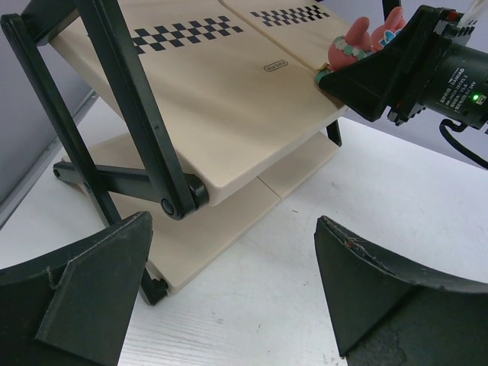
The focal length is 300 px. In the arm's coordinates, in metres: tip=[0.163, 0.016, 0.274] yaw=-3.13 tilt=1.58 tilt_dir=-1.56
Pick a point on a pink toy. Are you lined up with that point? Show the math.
Pink toy: pixel (348, 49)
Spot straight below the gripper: (165, 339)
Gap right in the picture ≈ 0.110 m
Gap up in the picture ≈ 0.219 m
Picture right, in the arm's axes = (cos(yaw), sin(yaw)) = (cos(-3.13), sin(-3.13)) = (-1.000, -0.012)
Picture up, in the arm's axes = (-sin(yaw), cos(yaw)) = (0.012, -1.000)
Move = gap right · picture right + gap up · picture up = 0.110 · (-1.000, -0.012) + 0.219 · (0.012, -1.000) = (-0.107, -0.220) m
New position = tip + move = (0.163, 0.016) + (-0.107, -0.220) = (0.056, -0.204) m
Distance to move = √((-0.107)² + (-0.220)²) = 0.245 m
Lined up (within 0.02 m)? 0.245 ≥ 0.02, so no
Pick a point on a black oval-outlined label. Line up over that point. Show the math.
Black oval-outlined label: pixel (280, 64)
Spot straight below the gripper: (165, 339)
Gap right in the picture ≈ 0.060 m
Gap up in the picture ≈ 0.250 m
Picture right, in the arm's axes = (cos(yaw), sin(yaw)) = (cos(-3.13), sin(-3.13)) = (-1.000, -0.012)
Picture up, in the arm's axes = (-sin(yaw), cos(yaw)) = (0.012, -1.000)
Move = gap right · picture right + gap up · picture up = 0.060 · (-1.000, -0.012) + 0.250 · (0.012, -1.000) = (-0.057, -0.251) m
New position = tip + move = (0.163, 0.016) + (-0.057, -0.251) = (0.106, -0.235) m
Distance to move = √((-0.057)² + (-0.251)²) = 0.257 m
Lined up before moving (within 0.02 m)? 0.257 ≥ 0.02, so no
